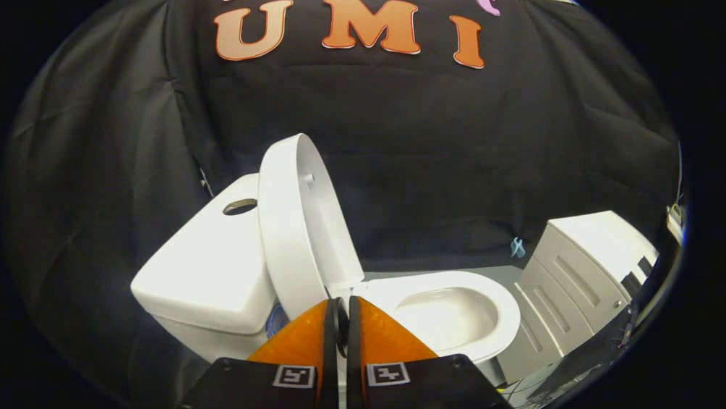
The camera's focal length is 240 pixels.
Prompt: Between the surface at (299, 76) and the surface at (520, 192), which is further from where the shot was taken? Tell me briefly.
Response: The surface at (520, 192) is further.

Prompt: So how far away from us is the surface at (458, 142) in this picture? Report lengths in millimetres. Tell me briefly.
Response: Looks like 987 mm.

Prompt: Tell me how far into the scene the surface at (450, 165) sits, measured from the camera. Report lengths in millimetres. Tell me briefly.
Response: That's 1033 mm.

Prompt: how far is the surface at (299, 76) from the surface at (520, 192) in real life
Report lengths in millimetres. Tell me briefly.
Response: Around 1275 mm, point to point.

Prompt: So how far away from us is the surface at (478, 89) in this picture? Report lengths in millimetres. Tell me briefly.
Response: Maybe 881 mm.

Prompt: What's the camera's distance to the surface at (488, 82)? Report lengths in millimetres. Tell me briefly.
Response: About 869 mm.

